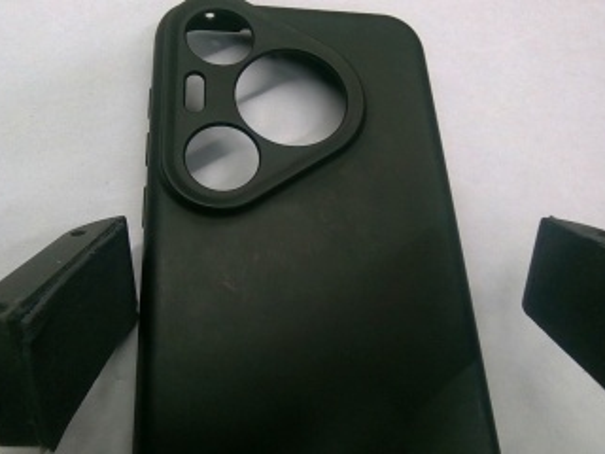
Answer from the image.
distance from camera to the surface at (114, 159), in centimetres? About 10.8cm
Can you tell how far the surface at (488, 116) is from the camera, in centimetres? About 13.3cm
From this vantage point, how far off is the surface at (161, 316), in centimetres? About 8.8cm
